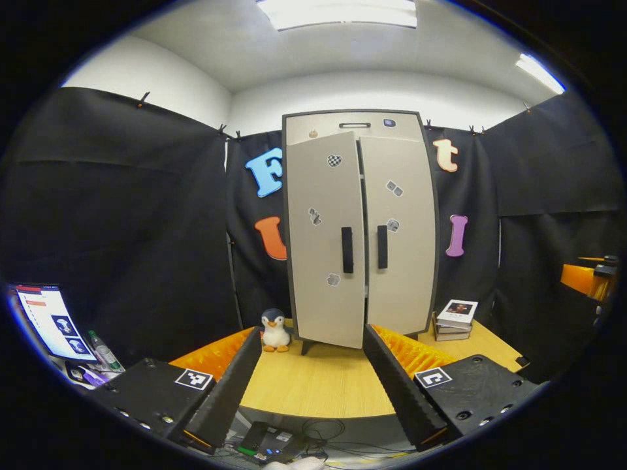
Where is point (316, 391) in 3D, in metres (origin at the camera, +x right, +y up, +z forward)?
(0.006, -0.588, 0.508)

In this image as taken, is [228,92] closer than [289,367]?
No

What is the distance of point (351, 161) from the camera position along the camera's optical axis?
561mm

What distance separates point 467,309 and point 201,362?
1112 mm

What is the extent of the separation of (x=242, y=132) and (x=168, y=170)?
0.688 m

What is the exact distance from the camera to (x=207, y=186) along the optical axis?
3.319 feet

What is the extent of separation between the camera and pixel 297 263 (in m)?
0.666

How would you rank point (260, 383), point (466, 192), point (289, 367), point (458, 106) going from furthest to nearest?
point (458, 106) → point (466, 192) → point (289, 367) → point (260, 383)

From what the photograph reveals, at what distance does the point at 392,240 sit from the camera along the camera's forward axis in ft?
1.933

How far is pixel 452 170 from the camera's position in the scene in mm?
1032

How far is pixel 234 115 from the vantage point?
144.8cm

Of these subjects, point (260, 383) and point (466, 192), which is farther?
point (466, 192)

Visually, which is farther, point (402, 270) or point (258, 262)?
point (258, 262)

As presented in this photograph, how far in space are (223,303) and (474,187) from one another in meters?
1.755

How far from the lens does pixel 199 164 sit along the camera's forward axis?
0.935m

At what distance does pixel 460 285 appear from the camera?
1.026 metres

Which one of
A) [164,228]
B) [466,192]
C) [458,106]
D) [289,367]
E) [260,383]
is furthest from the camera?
[458,106]

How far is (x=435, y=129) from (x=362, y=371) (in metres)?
1.553

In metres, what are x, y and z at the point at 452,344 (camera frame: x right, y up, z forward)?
(0.625, -0.564, 0.662)

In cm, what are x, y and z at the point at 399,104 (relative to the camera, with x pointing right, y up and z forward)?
(73.2, 128.6, 136.0)

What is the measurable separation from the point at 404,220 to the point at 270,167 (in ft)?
2.923

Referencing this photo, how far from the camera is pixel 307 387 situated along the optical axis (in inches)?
20.80

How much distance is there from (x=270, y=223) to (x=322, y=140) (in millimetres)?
697
